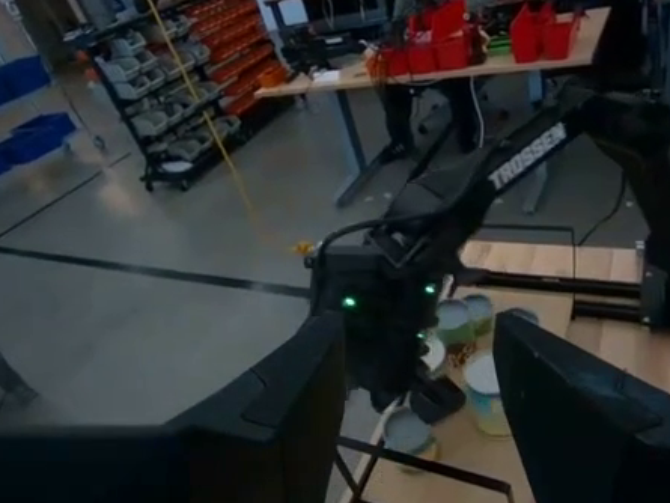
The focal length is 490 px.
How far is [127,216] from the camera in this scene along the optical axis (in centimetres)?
400.6

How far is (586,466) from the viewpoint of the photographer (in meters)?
0.07

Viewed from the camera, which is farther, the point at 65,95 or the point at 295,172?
the point at 65,95

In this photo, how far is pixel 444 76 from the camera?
2246mm

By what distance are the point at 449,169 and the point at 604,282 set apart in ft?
1.70

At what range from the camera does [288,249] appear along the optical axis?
9.542 ft

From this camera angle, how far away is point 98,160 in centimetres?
518.4

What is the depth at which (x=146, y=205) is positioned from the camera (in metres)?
4.07

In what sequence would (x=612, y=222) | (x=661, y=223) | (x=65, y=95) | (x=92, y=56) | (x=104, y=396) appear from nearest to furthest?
(x=661, y=223) < (x=612, y=222) < (x=104, y=396) < (x=92, y=56) < (x=65, y=95)

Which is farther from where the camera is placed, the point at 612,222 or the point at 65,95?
the point at 65,95

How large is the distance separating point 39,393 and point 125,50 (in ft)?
7.97

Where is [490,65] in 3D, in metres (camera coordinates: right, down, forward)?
(0.704, -0.843, 2.145)

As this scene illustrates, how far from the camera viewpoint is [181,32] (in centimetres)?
414.3

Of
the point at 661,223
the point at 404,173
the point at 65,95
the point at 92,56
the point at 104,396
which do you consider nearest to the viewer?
the point at 661,223

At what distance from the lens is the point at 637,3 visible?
279.3 centimetres

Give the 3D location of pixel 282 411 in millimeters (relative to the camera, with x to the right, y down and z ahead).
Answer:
(-6, 20, 63)

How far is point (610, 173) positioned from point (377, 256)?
2520mm

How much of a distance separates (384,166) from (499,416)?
2972 millimetres

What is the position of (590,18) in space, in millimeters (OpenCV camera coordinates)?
(1226, -1117, 2211)

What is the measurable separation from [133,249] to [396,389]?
3.38m

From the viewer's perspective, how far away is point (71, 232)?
13.240 ft

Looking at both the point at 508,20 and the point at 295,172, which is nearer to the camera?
the point at 508,20

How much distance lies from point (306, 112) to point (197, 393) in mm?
3335
